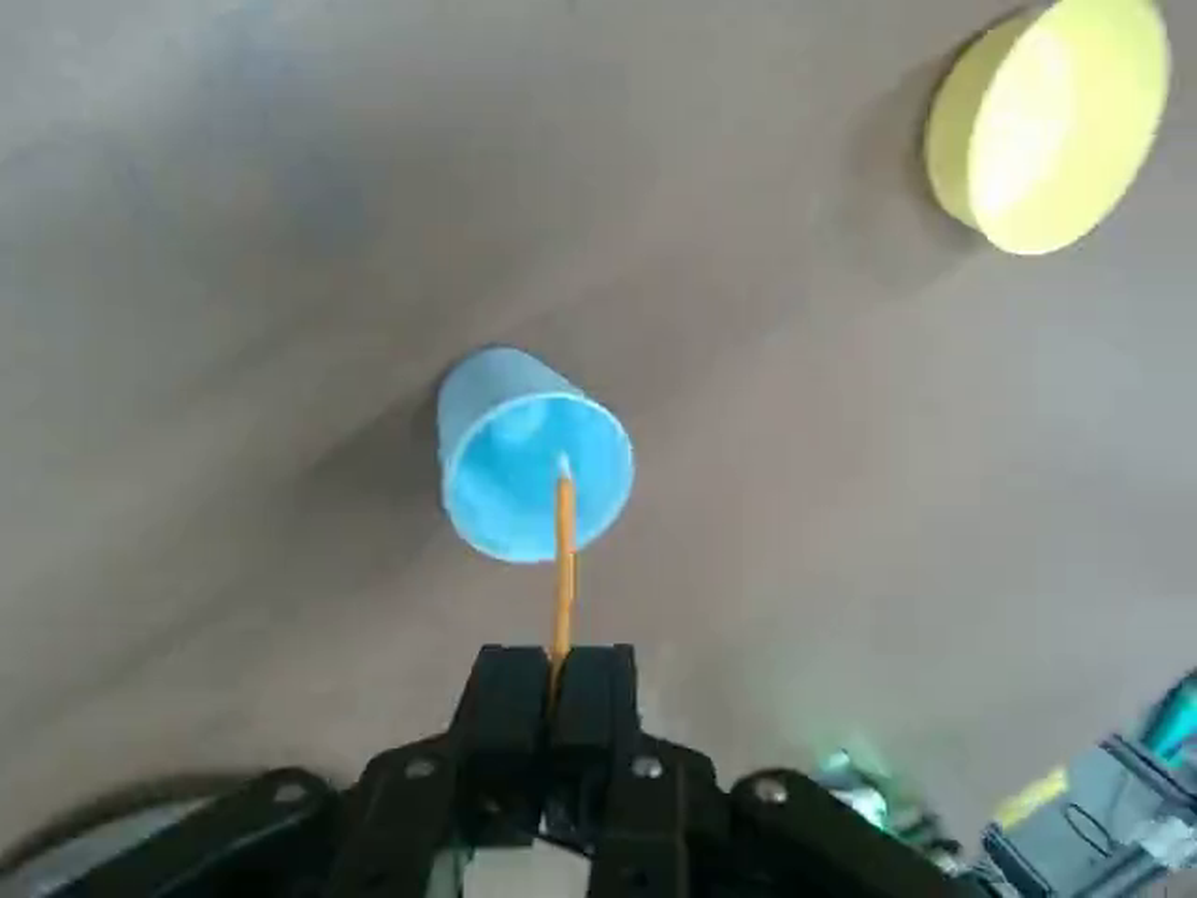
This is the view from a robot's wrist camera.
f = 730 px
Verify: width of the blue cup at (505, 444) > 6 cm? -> Yes
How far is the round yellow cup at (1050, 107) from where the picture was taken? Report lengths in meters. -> Its depth is about 0.383 m.
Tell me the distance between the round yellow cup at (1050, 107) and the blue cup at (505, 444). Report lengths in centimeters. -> Close to 34.0 cm.
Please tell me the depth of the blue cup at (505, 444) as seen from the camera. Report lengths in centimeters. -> The camera is 35.5 cm from the blue cup at (505, 444).
